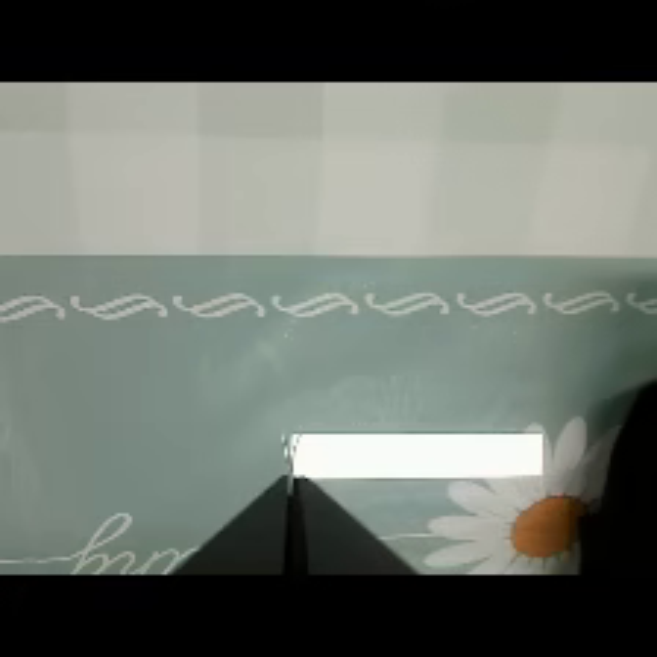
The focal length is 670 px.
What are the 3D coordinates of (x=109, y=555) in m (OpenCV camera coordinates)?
(-0.082, 0.090, 0.316)

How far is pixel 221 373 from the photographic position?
281mm

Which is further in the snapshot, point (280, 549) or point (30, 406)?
point (30, 406)

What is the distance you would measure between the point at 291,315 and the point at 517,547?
0.590 feet

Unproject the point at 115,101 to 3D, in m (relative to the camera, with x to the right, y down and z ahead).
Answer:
(-0.057, -0.089, 0.226)

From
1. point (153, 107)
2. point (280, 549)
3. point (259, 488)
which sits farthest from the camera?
point (259, 488)

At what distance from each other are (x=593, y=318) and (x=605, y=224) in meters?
0.042

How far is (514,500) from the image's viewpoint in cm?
33.5

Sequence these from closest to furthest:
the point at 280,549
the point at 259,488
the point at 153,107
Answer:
the point at 280,549 → the point at 153,107 → the point at 259,488

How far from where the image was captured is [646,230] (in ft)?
0.922

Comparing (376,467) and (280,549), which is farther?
(376,467)

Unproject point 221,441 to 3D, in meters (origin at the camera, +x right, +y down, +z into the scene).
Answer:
(-0.028, 0.034, 0.297)

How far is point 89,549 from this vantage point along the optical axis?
313 mm

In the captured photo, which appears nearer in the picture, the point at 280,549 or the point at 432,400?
the point at 280,549

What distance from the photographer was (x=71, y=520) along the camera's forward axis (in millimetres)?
305

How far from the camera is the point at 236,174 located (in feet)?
0.800

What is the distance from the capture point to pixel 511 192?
0.263m

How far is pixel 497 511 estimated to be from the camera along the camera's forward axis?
338 millimetres

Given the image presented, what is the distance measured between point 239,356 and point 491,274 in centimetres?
11.0

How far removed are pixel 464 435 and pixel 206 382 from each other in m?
0.124

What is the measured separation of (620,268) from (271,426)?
0.164 m

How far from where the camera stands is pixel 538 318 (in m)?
0.292

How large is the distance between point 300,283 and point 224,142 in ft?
0.202
